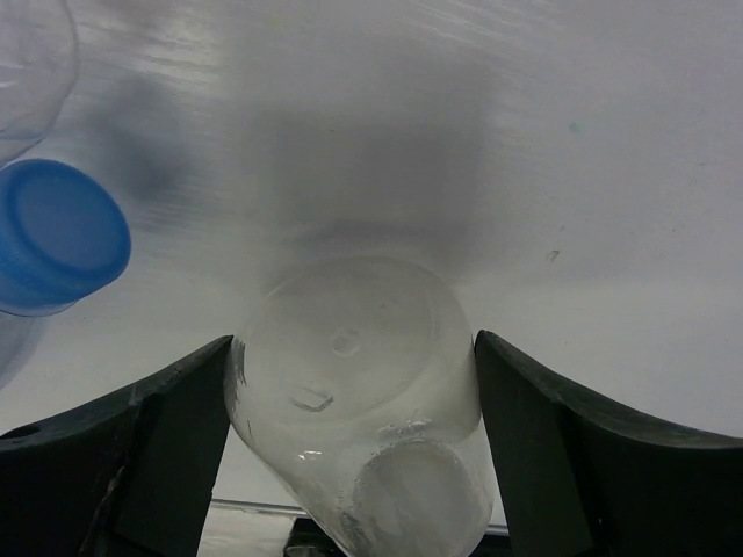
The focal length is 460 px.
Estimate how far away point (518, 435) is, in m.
0.102
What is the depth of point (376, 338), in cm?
14.8
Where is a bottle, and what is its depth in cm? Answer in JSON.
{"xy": [352, 382], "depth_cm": 15.0}
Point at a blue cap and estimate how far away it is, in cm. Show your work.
Pixel: (65, 240)
Edge pixels: (65, 165), (65, 308)
Apparent span = 308 - 165 = 143 px
Real span ≈ 3.3 cm
Depth = focal length * real span / apparent span = 460 * 3.3 / 143 = 10.6 cm
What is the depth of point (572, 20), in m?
0.104
